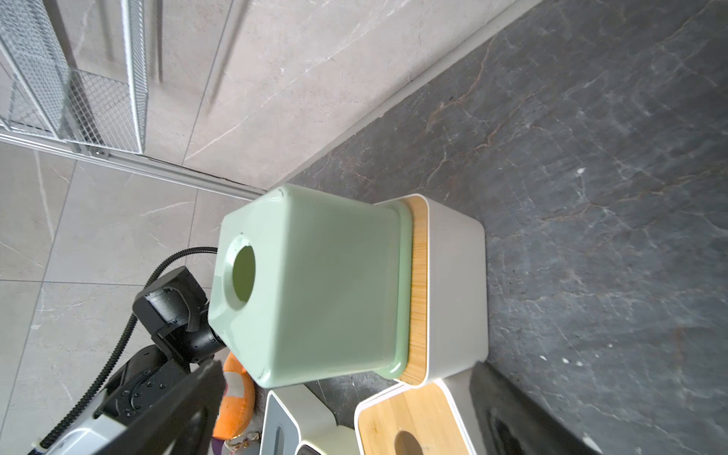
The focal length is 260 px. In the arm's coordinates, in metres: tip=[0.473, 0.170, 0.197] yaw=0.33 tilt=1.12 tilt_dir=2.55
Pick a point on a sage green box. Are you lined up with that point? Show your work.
Sage green box: pixel (309, 313)
Going straight down, the gripper lands at: (531, 349)
Gap right in the picture ≈ -0.025 m
Gap up in the picture ≈ 0.020 m
Picture right, in the arm's axes = (cos(yaw), sin(yaw)) = (cos(0.33), sin(0.33)) = (0.946, 0.324)
Picture up, in the arm's axes = (-sin(yaw), cos(yaw)) = (-0.324, 0.946)
Move = gap right × picture right + gap up × picture up = -0.025 × (0.946, 0.324) + 0.020 × (-0.324, 0.946) = (-0.030, 0.011) m
Goal = tip + move = (0.473, 0.170) + (-0.030, 0.011) = (0.443, 0.181) m
Distance to move = √((-0.030)² + 0.011²) = 0.032 m
Lined up (within 0.02 m)? 0.032 ≥ 0.02, so no
